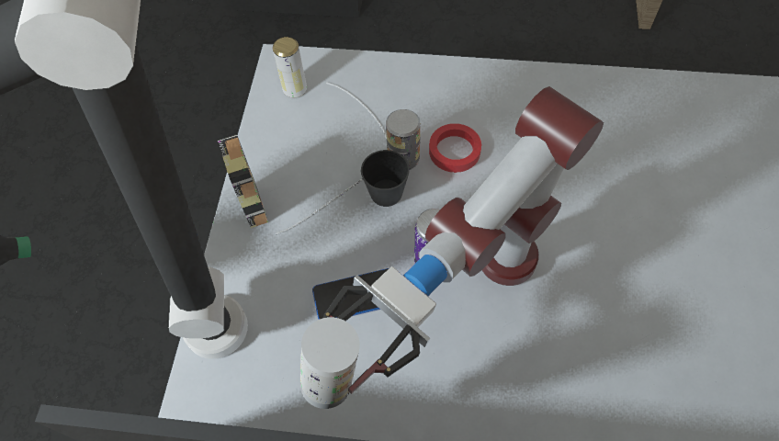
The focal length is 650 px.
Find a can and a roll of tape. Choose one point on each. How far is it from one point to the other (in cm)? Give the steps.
Can: at (289, 67), depth ~ 133.2 cm
Roll of tape: at (457, 132), depth ~ 134.4 cm
Gap across the image ~ 36.9 cm
Depth gap = 134.4 - 133.2 = 1.2 cm
Distance = sqrt(gap across the image**2 + depth gap**2) = sqrt(36.9**2 + 1.2**2) = 36.9 cm
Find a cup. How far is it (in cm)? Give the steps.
Location: (385, 176)
Edge pixels: (377, 152), (398, 201)
Size in the image = sqrt((398 - 377)**2 + (201 - 152)**2) = 53 px
Actual size ~ 10.3 cm
Depth = focal length * actual size / size in the image = 650 * 10.3 / 53 = 126.3 cm
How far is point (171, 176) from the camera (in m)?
0.72
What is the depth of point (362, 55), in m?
1.47
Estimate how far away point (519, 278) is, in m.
1.16
